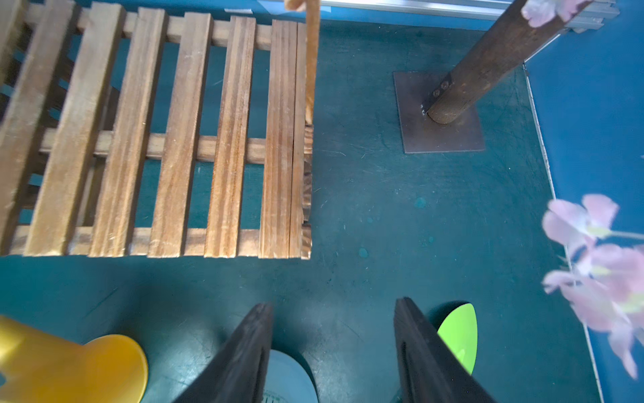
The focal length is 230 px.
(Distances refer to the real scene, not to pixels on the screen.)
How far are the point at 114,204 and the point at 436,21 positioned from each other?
1.740 ft

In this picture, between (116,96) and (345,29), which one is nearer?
(116,96)

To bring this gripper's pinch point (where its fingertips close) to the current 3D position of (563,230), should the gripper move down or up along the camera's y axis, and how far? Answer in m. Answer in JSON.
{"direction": "up", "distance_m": 0.031}

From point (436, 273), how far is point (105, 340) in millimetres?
436

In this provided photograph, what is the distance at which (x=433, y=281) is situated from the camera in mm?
334

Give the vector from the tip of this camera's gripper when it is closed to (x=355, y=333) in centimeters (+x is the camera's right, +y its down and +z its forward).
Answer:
(4.1, 13.2, 21.6)

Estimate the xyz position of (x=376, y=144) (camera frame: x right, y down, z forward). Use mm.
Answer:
(88, -70, 364)

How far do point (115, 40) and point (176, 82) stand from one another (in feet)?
0.224

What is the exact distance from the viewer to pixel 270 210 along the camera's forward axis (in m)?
0.186

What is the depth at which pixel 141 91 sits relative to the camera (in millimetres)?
194

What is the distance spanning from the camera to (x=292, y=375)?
0.294 meters

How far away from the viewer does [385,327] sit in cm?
31.6

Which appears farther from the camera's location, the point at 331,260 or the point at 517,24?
the point at 331,260

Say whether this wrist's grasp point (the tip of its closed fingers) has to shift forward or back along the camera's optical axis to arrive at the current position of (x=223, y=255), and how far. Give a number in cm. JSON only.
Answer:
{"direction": "forward", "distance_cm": 7.9}

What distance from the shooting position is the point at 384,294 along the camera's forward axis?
1.063 feet

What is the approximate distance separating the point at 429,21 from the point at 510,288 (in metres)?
0.440

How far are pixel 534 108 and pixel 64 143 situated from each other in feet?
2.116

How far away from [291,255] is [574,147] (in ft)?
1.650

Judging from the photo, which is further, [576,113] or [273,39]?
[576,113]

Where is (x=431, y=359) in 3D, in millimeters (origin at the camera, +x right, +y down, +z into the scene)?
(31, 45, 65)

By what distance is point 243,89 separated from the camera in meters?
0.204

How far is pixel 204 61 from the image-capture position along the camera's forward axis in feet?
0.672

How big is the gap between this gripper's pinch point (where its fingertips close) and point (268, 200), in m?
0.115

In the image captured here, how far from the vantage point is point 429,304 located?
32.8cm

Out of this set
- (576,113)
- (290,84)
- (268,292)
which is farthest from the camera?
(576,113)

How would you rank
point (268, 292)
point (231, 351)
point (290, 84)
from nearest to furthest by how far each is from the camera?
point (231, 351) → point (290, 84) → point (268, 292)

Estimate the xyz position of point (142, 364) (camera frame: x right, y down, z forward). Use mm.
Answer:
(-218, 196, 273)
